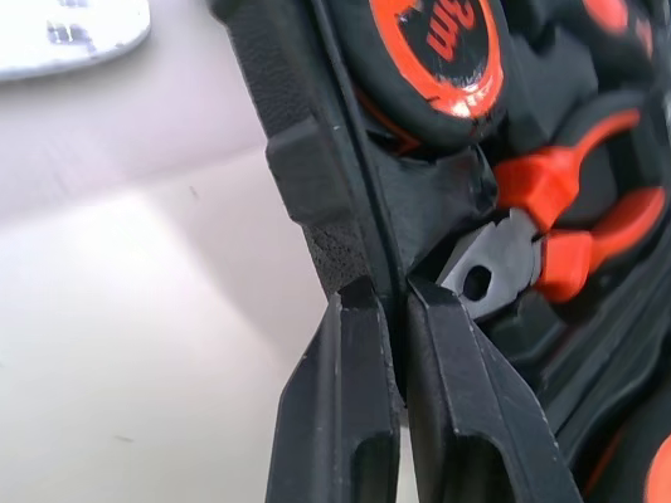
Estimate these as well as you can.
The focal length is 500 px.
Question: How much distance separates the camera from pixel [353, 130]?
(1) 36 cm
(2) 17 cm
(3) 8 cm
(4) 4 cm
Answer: 3

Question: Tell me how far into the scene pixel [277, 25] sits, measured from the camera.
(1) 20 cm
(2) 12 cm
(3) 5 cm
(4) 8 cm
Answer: 4

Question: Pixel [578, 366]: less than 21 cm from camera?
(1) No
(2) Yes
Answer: 2

